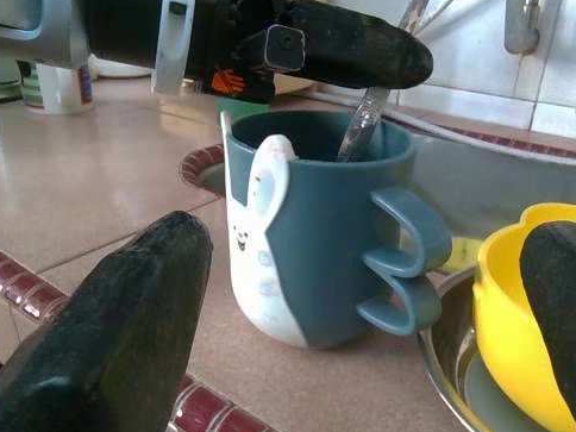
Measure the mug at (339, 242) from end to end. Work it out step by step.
Real span ~ 10.7 cm
Endpoints: (331, 112), (346, 341)
Span in pixels = sqrt((346 - 331)**2 + (341 - 112)**2) = 229 px
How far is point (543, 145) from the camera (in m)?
0.558
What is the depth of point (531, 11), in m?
0.535
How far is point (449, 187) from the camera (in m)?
0.610
